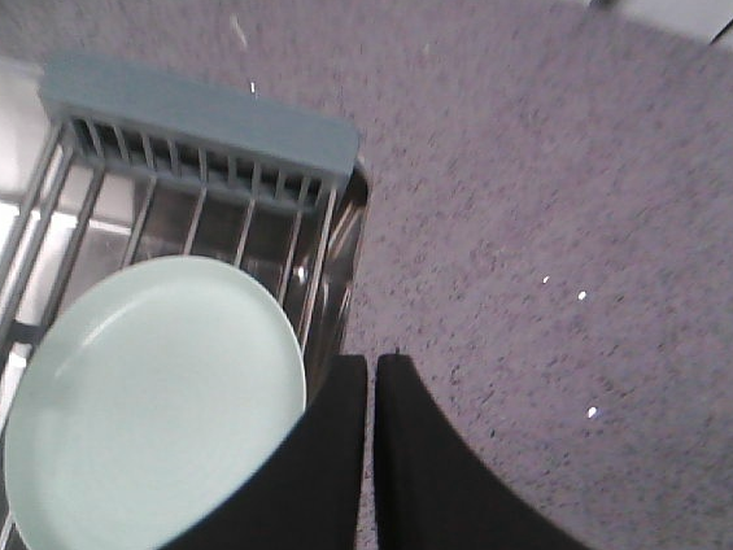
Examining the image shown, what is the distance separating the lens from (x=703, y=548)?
1.261 feet

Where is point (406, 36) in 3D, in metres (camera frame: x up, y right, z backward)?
(0.167, 0.028, -0.445)

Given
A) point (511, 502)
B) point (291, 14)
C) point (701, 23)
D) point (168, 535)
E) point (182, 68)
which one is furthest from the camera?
point (701, 23)

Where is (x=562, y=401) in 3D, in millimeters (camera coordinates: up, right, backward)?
(-76, 118, -394)

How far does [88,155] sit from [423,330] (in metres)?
0.255

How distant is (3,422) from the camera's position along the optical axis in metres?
0.381

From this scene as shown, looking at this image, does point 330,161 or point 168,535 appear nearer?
point 168,535

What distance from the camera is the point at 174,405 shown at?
15.33 inches

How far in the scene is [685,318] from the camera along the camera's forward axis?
427 mm

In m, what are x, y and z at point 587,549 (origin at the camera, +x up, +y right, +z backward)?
(-0.027, 0.022, -0.065)

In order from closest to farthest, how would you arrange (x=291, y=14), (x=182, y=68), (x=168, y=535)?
(x=168, y=535)
(x=182, y=68)
(x=291, y=14)

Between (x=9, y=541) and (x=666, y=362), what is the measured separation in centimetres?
40.6

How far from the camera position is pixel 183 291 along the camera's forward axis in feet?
1.328

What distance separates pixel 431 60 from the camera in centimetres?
44.4

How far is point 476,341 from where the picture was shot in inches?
15.51

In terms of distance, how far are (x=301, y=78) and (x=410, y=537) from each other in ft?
1.279

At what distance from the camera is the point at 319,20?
43.4cm

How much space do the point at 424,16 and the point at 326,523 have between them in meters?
0.440

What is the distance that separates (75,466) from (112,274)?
4.85 inches

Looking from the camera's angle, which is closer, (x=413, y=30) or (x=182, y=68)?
(x=182, y=68)

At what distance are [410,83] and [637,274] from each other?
0.199 meters

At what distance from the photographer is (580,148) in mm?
448

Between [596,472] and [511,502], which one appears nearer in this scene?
[511,502]
